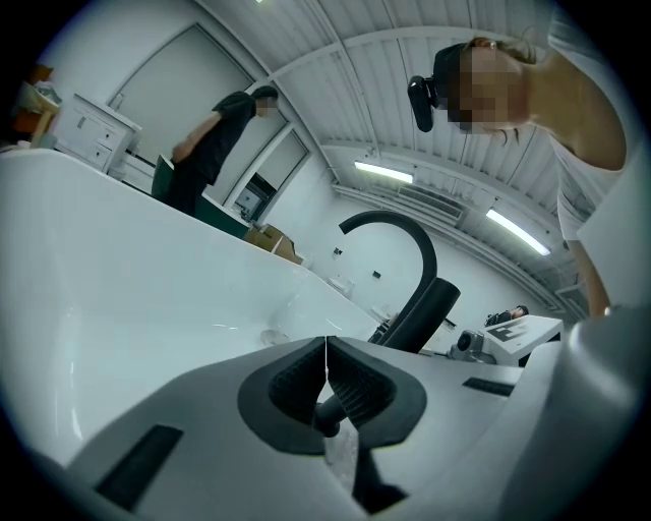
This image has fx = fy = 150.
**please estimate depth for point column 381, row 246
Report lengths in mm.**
Approx. 3349 mm.

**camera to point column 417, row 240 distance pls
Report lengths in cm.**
Approx. 23.7 cm.

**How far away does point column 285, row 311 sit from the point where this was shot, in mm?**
Approx. 1038 mm.

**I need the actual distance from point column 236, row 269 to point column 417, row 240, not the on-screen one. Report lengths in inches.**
Approx. 29.0 in.

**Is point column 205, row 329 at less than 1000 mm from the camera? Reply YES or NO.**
YES.

